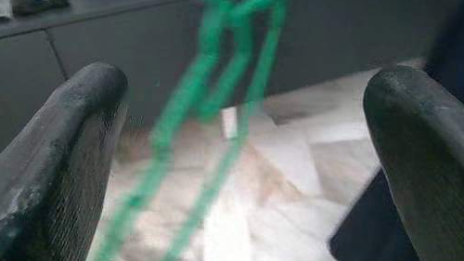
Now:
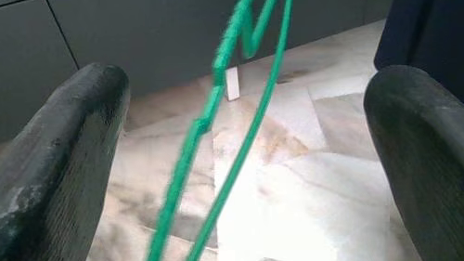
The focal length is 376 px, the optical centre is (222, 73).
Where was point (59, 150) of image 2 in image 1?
on the gripper
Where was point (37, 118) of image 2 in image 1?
on the gripper
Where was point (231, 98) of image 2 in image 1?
[228, 138]
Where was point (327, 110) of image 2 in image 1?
[323, 155]
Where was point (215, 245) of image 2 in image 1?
out of view
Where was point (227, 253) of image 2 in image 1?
out of view
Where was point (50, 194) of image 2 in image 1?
on the gripper
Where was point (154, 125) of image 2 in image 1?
[149, 160]
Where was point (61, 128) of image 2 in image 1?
on the gripper
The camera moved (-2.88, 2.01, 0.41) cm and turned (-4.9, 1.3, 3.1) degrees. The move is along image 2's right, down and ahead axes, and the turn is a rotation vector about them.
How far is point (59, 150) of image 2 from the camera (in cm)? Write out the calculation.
Same point in image 1: it moves with the camera, so can't triangulate
Depth ≈ 6.3 cm
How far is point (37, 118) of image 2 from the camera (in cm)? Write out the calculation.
Same point in image 1: it moves with the camera, so can't triangulate
Depth ≈ 7.1 cm
